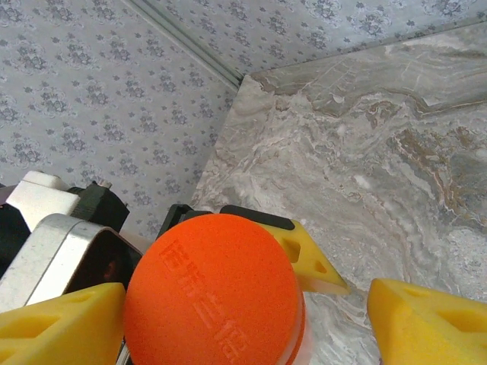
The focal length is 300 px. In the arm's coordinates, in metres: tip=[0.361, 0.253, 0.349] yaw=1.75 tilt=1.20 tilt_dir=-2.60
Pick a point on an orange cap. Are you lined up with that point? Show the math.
Orange cap: pixel (215, 296)
Where the gripper would land if lowered vertically: (247, 295)
Error right in the image ≈ 0.004 m
Error up in the image ≈ -0.004 m
Image right, in the arm's axes = (cos(yaw), sin(yaw)) = (cos(1.75), sin(1.75)) = (-0.178, 0.984)
Image up, in the arm's axes = (-sin(yaw), cos(yaw)) = (-0.984, -0.178)
Move = error right × image right + error up × image up = 0.004 × (-0.178, 0.984) + (-0.004) × (-0.984, -0.178) = (0.003, 0.005) m
New position = tip + move = (0.361, 0.253) + (0.003, 0.005) = (0.364, 0.258) m
Length of the move = √(0.003² + 0.005²) = 0.006 m
Lined up (within 0.02 m)? 0.006 < 0.02, so yes
